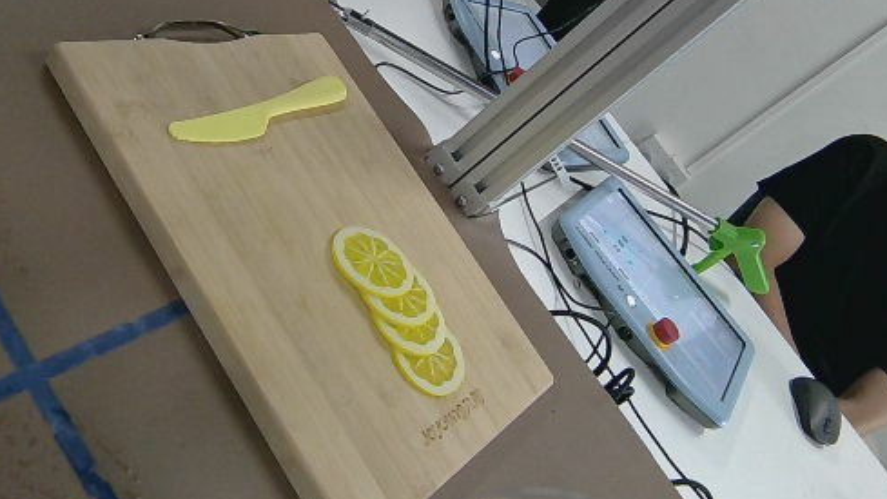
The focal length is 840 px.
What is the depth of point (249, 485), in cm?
41.9
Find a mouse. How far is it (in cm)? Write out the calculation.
Position in the image: (818, 416)
Edges: (809, 378), (826, 443)
Apparent size = √((826 - 809)² + (443 - 378)²) = 67 px
Real size ≈ 9.1 cm
Depth = focal length · real size / apparent size = 840 · 9.1 / 67 = 114.1 cm
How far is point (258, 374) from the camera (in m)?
0.441
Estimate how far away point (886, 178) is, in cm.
143.2
